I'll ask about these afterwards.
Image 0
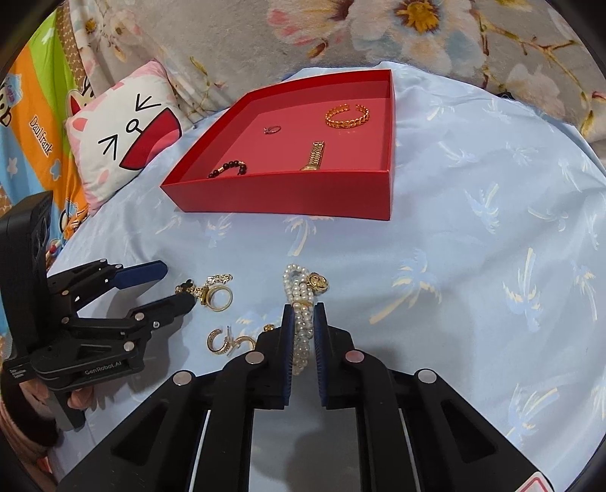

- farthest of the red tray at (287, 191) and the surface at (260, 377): the red tray at (287, 191)
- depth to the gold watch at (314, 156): 23.6 centimetres
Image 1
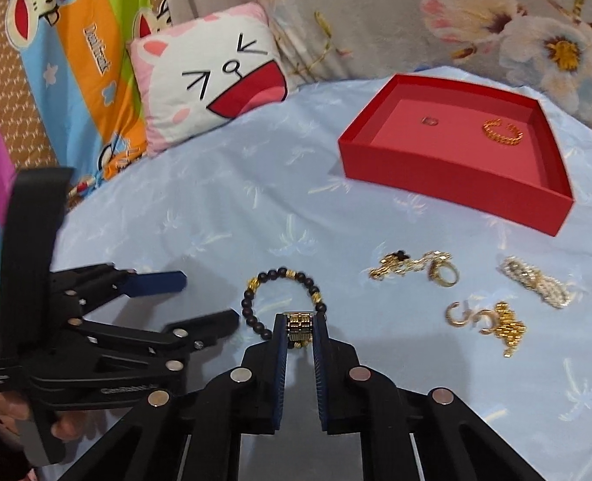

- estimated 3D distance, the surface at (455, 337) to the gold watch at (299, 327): 10.2 centimetres
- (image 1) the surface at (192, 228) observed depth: 28.3 centimetres
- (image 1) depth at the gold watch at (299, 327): 13.0 centimetres
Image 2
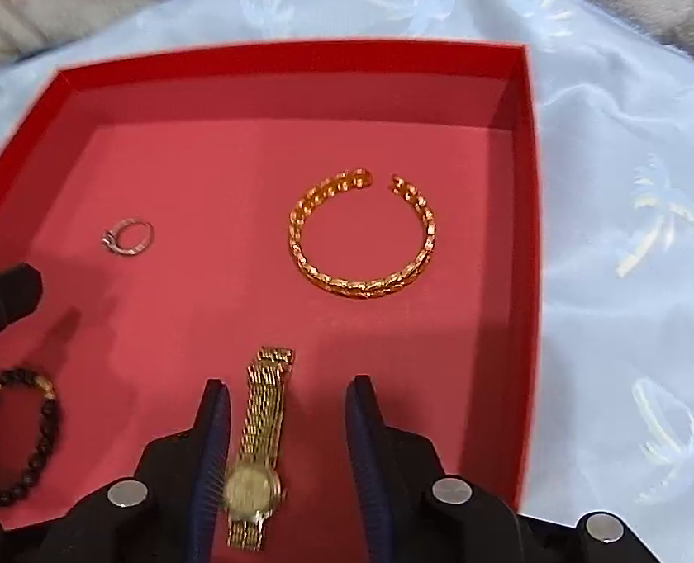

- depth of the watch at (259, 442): 16.9 centimetres
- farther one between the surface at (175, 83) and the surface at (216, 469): the surface at (175, 83)
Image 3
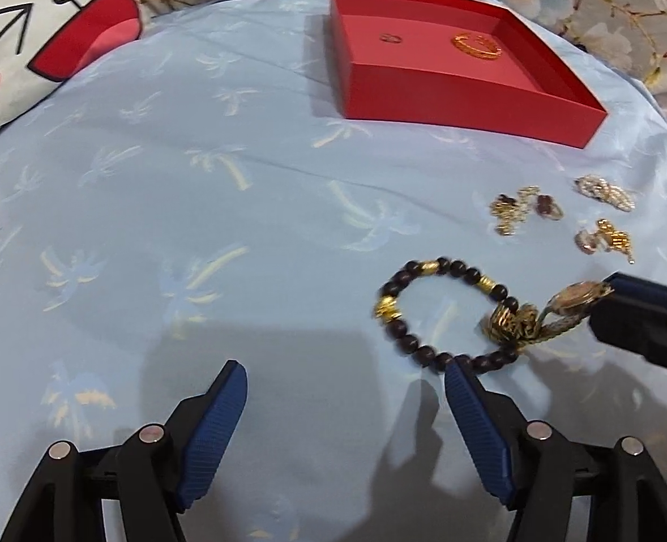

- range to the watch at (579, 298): 10.4 centimetres
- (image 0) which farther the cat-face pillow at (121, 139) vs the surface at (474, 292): the cat-face pillow at (121, 139)
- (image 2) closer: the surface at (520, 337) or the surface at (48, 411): the surface at (520, 337)
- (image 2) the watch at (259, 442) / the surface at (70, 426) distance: 8.4 centimetres
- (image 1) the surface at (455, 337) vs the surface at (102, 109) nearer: the surface at (455, 337)
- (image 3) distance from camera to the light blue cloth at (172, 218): 17.0 centimetres
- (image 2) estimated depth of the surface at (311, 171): 22.7 centimetres
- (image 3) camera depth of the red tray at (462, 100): 22.3 centimetres
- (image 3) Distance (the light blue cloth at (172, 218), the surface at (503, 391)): 18.1 centimetres
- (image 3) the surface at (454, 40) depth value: 33.0 centimetres
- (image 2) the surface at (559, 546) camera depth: 7.5 centimetres
